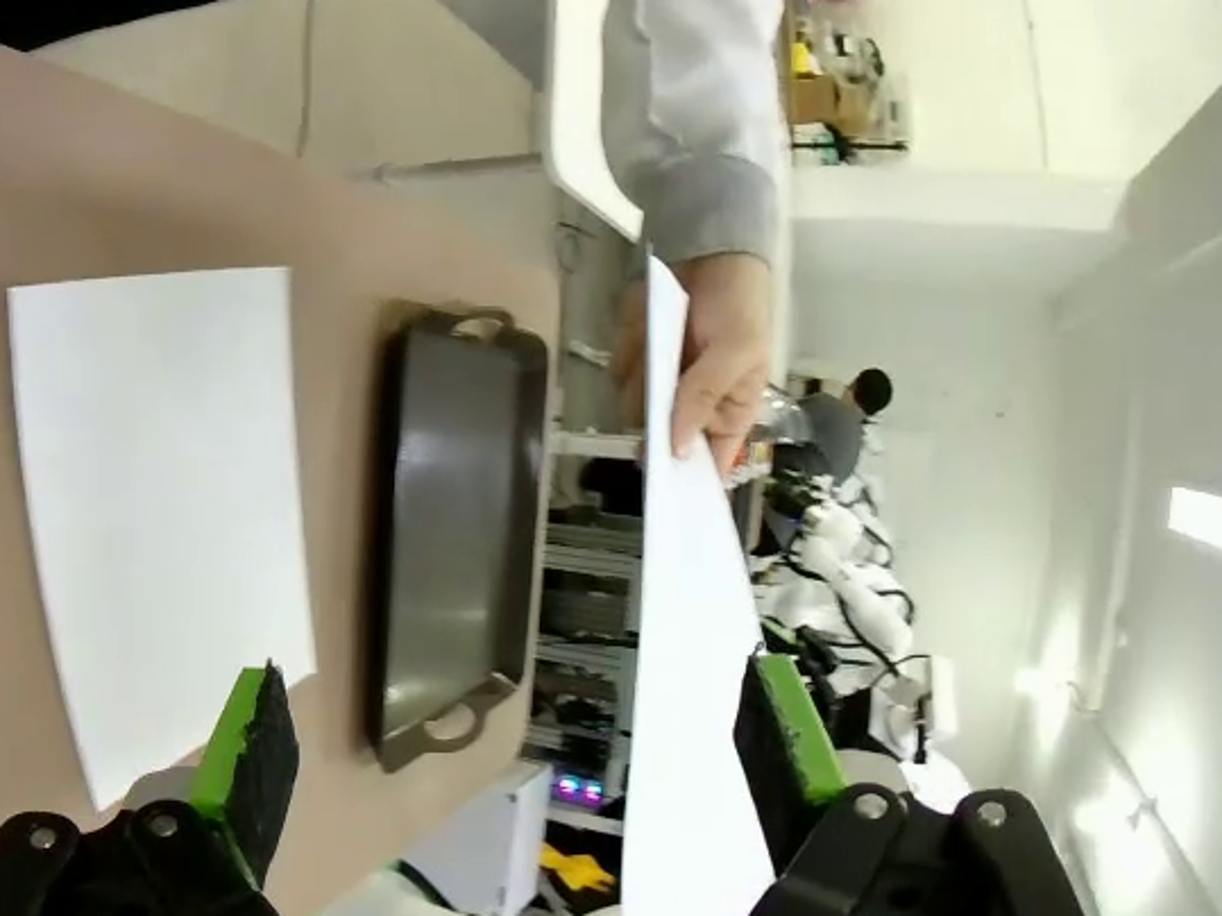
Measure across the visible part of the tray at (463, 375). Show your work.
Actual size ≈ 41.5 cm
Opposite edges: (443, 752), (468, 313)
Apparent size = sqrt((468 - 443)^2 + (752 - 313)^2) = 440 px
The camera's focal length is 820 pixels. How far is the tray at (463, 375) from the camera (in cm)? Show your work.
Depth = focal length * actual size / apparent size = 820 * 41.5 / 440 = 77.3 cm
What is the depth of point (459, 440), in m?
0.765
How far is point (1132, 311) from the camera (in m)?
3.214
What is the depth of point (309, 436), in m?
0.572
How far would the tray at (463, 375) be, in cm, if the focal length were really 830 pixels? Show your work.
Depth = focal length * actual size / apparent size = 830 * 41.5 / 440 = 78.3 cm
